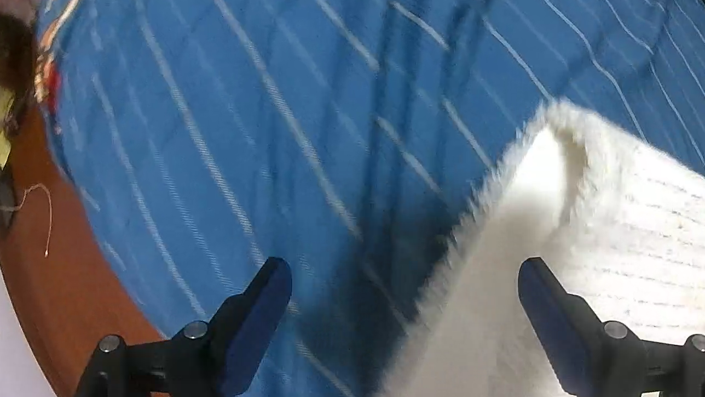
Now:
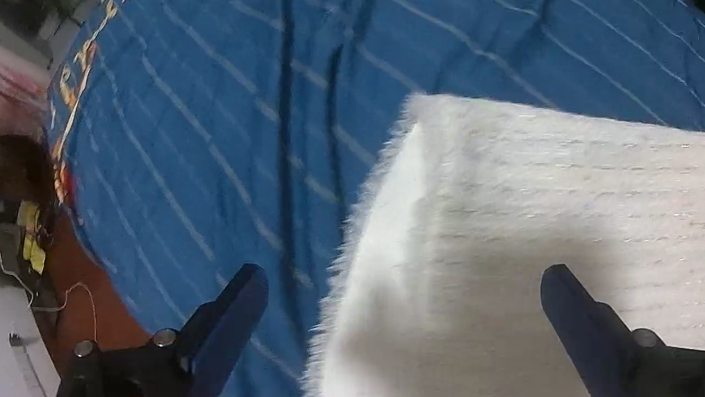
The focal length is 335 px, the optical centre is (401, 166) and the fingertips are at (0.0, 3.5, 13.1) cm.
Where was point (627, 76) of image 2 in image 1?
[700, 134]
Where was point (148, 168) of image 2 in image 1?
[166, 85]
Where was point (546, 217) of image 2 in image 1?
[642, 256]
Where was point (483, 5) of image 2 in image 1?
[607, 20]
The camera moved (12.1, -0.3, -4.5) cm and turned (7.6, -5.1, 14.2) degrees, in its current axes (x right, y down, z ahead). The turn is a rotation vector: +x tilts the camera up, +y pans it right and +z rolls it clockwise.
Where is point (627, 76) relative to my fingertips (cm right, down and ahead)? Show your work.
In image 1: (700, 134)
Lens distortion: too large to triangulate
Depth ≈ 20.6 cm
Right of the camera ≈ 17.2 cm
Down from the camera ≈ -6.9 cm
From the fingertips = (right, down, depth) - fingertips = (17.2, -6.9, 20.6) - (0.0, 3.5, 13.1) = (17.2, -10.4, 7.5) cm
Between the fingers? no
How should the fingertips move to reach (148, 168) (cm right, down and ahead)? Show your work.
In image 1: (166, 85)
Lens distortion: too large to triangulate
Depth ≈ 23.7 cm
Right of the camera ≈ -22.9 cm
Down from the camera ≈ 0.2 cm
From the fingertips = (right, down, depth) - fingertips = (-22.9, 0.2, 23.7) - (0.0, 3.5, 13.1) = (-22.9, -3.3, 10.6) cm
Between the fingers? no
